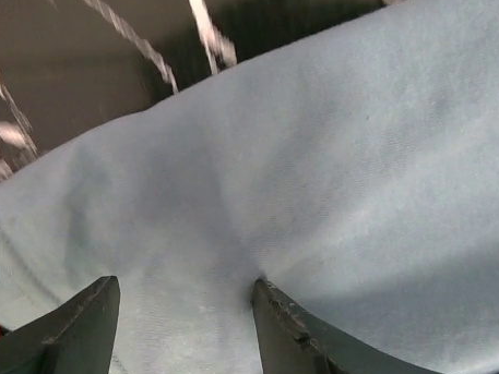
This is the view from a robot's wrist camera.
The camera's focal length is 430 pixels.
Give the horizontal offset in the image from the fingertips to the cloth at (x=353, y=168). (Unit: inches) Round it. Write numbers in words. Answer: right: two inches
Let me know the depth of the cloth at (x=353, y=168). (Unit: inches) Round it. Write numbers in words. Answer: five inches
